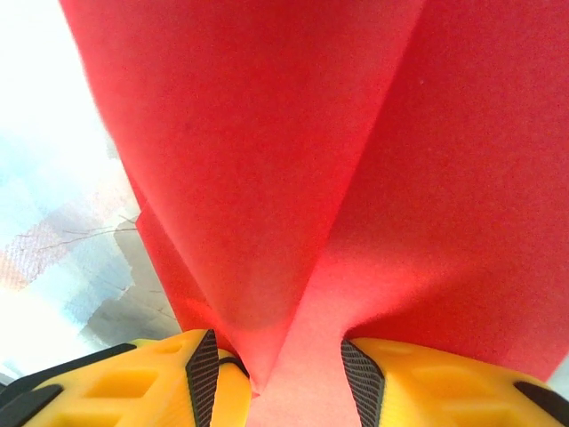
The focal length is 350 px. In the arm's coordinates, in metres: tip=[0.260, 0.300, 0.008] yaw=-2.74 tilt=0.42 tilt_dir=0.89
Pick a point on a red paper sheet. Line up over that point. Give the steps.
Red paper sheet: at (244, 108)
Going straight down, the gripper lands at: (285, 346)
Error right in the image: about -0.008 m
Error up in the image: about 0.063 m
Image right, in the arm's axes = (cos(yaw), sin(yaw)) = (cos(-2.74), sin(-2.74)) = (-0.920, -0.391)
Image up, in the arm's axes = (-sin(yaw), cos(yaw)) = (0.391, -0.920)
Move = error right * image right + error up * image up = -0.008 * (-0.920, -0.391) + 0.063 * (0.391, -0.920) = (0.032, -0.055) m
Target = tip + move = (0.260, 0.300) + (0.032, -0.055) = (0.292, 0.245) m
Distance to move = sqrt(0.032^2 + (-0.055)^2) = 0.064 m
Lined up before the move (within 0.02 m)? 0.064 >= 0.02, so no
